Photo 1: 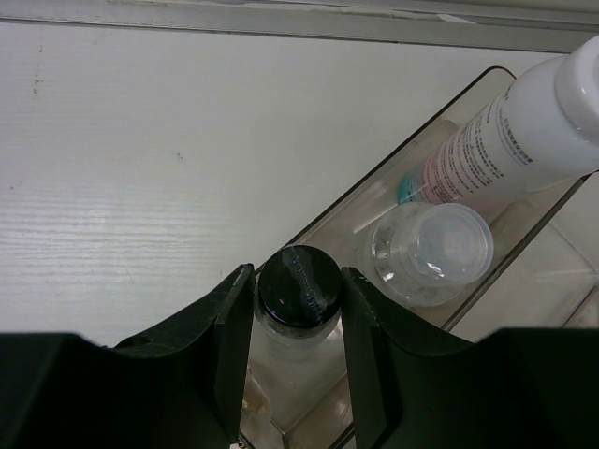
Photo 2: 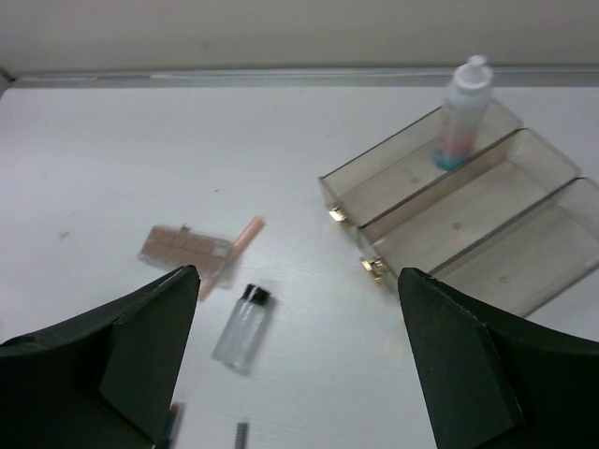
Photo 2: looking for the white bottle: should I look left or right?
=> Right.
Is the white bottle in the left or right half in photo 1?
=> Right.
